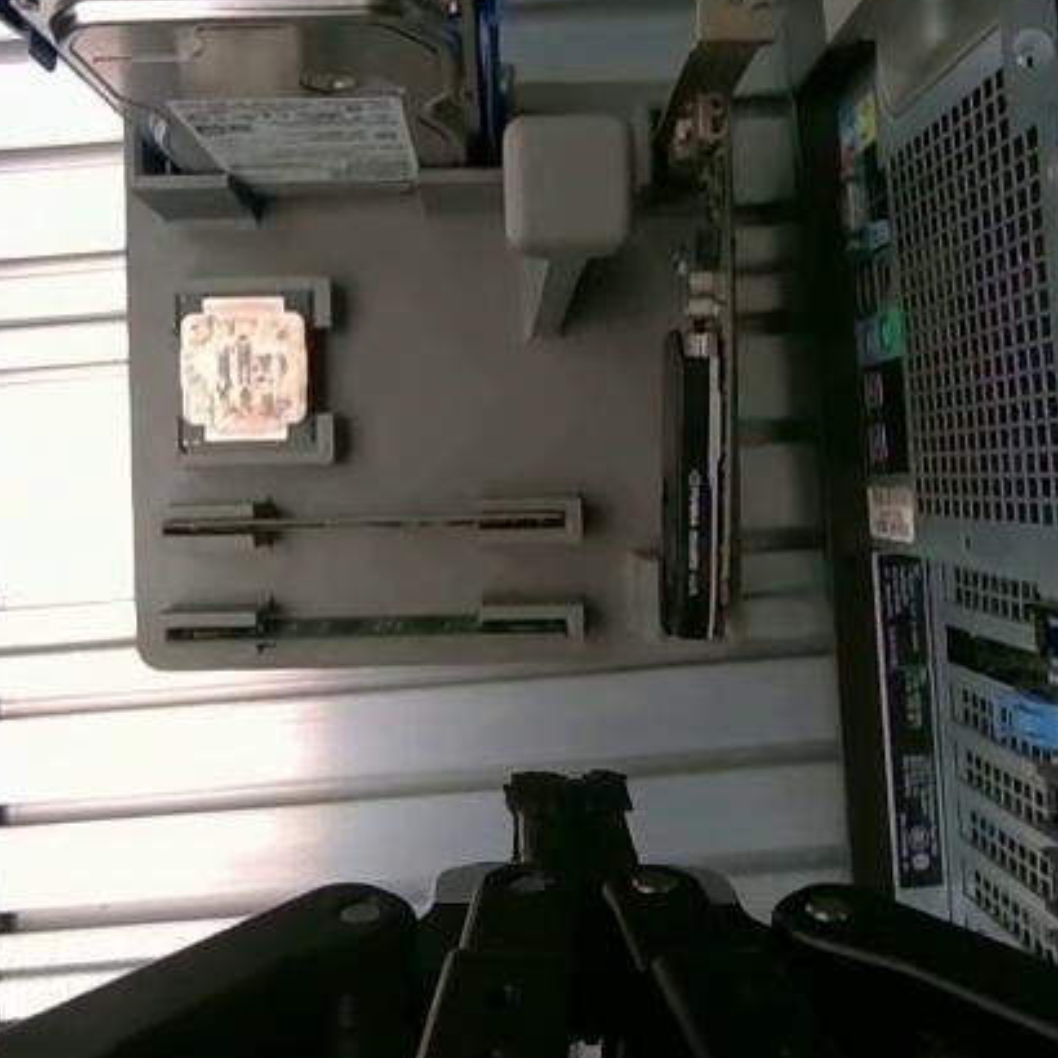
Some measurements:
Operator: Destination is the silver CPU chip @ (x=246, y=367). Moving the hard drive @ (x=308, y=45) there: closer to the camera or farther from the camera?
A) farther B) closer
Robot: A
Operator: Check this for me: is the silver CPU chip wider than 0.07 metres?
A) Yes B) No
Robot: B
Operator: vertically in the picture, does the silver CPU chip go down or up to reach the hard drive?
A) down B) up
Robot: B
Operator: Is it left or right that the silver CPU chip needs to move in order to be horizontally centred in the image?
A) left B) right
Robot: B
